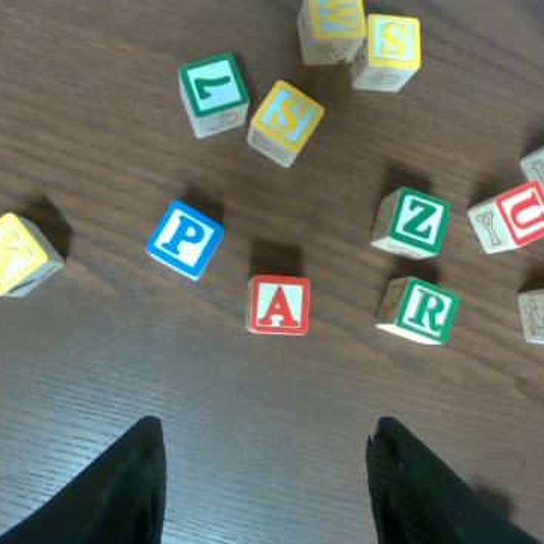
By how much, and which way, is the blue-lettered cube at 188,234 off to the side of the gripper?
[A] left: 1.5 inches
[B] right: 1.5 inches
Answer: A
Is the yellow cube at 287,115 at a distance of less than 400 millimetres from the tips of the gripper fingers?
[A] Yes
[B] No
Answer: A
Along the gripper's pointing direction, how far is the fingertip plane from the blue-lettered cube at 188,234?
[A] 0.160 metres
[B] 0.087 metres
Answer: A
